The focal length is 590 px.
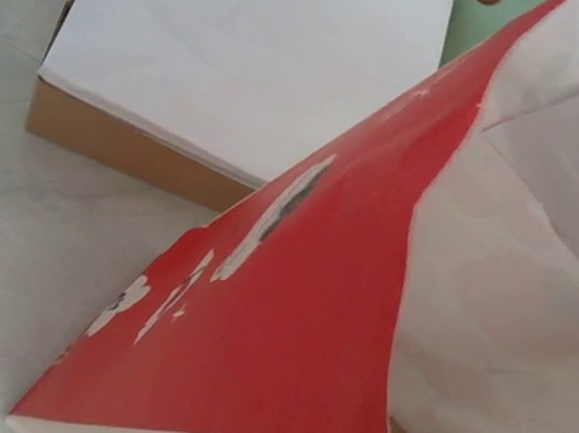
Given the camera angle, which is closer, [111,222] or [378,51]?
[111,222]

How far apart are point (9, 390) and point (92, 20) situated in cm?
17.3

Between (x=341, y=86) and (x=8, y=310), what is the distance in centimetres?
20.7

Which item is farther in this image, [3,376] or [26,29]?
[26,29]

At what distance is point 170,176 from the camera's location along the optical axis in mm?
321

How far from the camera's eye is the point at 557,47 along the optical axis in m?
0.11

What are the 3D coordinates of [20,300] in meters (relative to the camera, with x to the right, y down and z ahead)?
(-0.128, 0.041, 0.295)

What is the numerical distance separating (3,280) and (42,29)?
0.14 metres

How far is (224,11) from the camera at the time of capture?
0.32 metres

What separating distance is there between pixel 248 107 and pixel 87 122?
7.6cm

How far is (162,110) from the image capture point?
286 mm

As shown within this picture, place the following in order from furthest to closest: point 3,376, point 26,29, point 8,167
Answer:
point 26,29 > point 8,167 > point 3,376

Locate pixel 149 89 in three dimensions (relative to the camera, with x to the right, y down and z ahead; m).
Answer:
(-0.064, -0.058, 0.286)

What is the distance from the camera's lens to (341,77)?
1.123 feet

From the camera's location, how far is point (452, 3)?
40.4cm

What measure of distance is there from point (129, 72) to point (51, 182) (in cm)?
7.6

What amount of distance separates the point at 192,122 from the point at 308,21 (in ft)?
0.32

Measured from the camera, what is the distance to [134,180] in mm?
335

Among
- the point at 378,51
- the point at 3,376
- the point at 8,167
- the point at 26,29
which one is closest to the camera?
the point at 3,376

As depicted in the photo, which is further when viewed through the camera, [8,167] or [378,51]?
[378,51]

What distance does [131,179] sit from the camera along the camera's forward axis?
1.100ft

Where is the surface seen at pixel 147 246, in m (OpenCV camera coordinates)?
(-0.076, 0.017, 0.329)

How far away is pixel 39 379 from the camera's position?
0.28m
